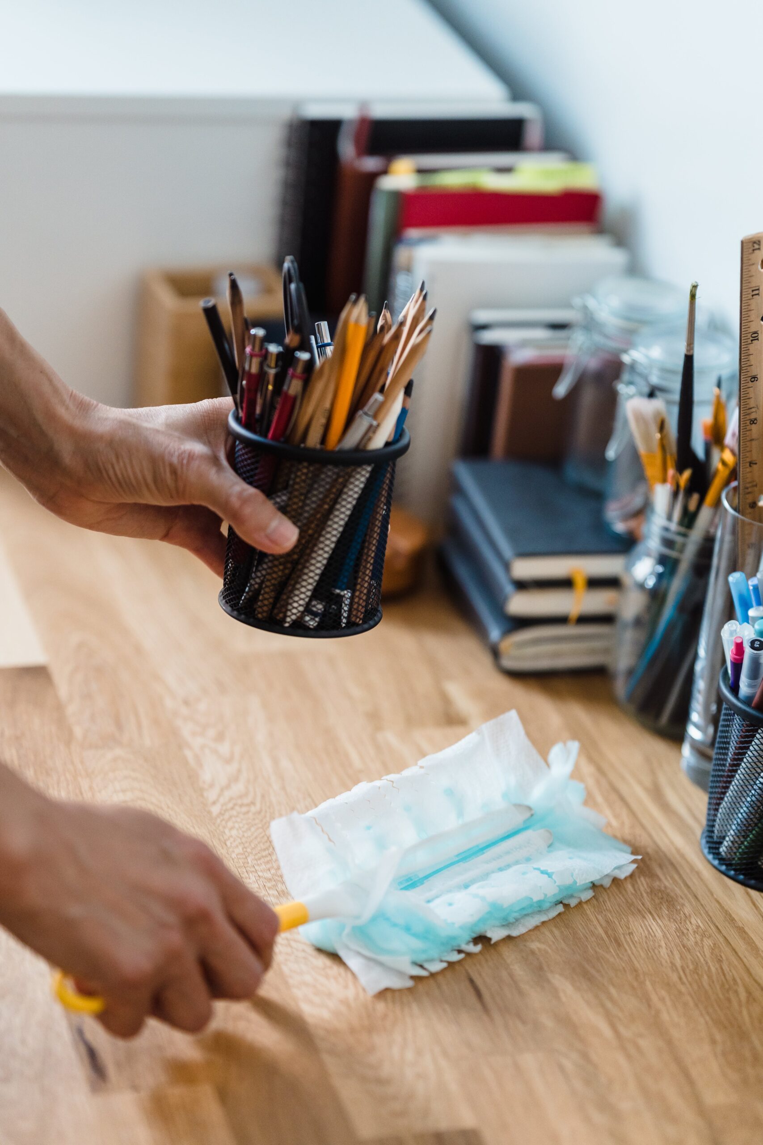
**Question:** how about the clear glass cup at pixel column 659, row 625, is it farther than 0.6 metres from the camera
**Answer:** yep

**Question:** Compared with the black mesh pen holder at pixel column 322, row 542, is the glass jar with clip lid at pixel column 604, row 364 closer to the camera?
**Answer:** nope

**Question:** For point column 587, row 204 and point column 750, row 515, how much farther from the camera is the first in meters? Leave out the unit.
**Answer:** 0.35

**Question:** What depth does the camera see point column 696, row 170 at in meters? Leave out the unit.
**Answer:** 1.33

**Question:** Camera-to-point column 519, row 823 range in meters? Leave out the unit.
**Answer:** 1.08

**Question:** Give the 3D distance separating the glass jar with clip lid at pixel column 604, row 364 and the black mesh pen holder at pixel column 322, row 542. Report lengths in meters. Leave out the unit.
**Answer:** 0.47

